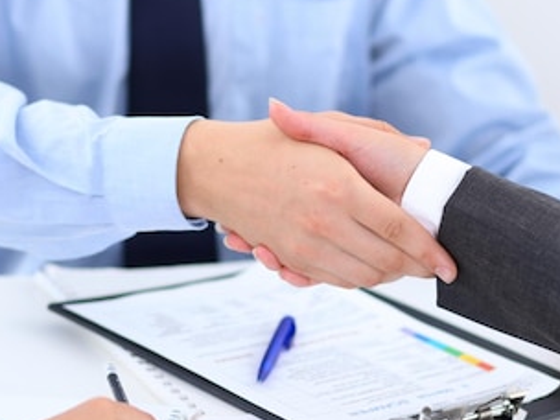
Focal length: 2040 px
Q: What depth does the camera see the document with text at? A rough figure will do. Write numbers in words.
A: One hundred forty-two centimetres
